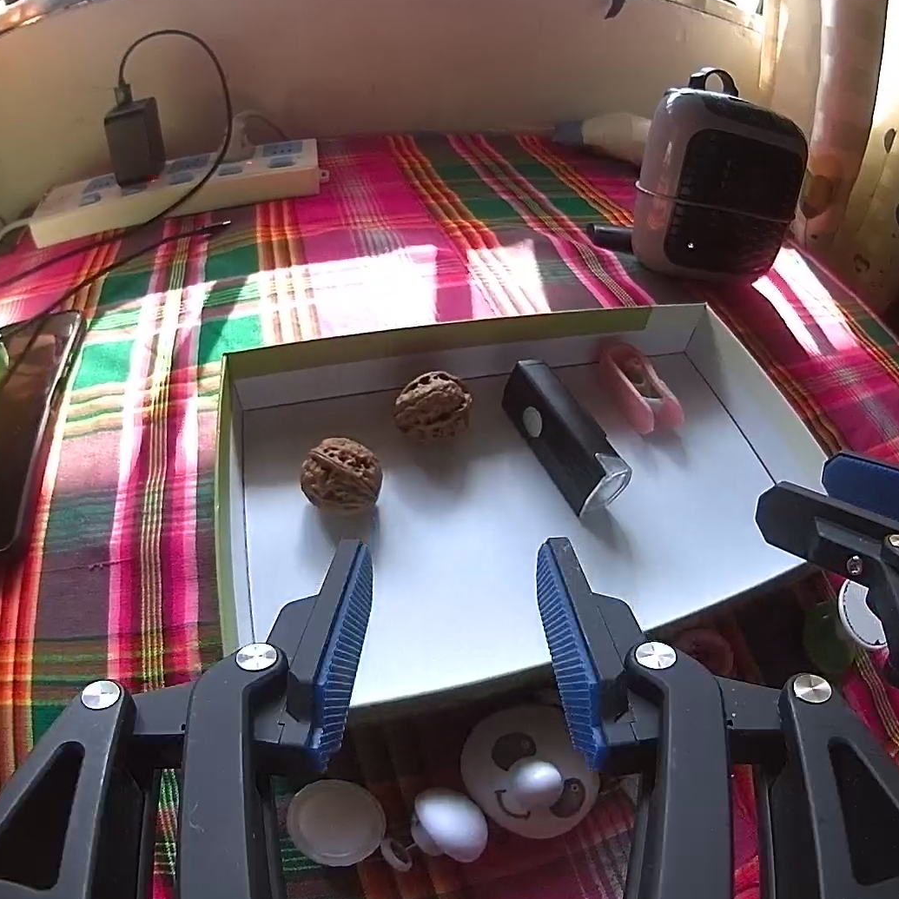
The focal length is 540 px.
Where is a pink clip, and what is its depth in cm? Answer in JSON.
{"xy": [641, 383], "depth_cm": 24.6}
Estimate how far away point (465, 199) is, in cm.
40.1
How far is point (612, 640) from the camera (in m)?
0.082
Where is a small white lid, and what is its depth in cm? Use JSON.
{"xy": [335, 821], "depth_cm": 11.5}
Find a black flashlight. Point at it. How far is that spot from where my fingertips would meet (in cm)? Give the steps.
Where the fingertips would meet: pixel (452, 557), depth ≈ 13.1 cm
Black flashlight: pixel (561, 435), depth ≈ 20.5 cm
Ahead = object depth − fingertip depth = 20.5 − 13.1 = 7.4 cm
Right of the fingertips ≈ 4.2 cm
Down from the fingertips ≈ -2.8 cm
Distance = √(ahead² + right² + down²) = √(7.4² + 4.2² + (-2.8)²) = 9.0 cm
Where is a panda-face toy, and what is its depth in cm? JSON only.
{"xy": [531, 769], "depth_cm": 12.4}
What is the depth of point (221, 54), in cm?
38.2
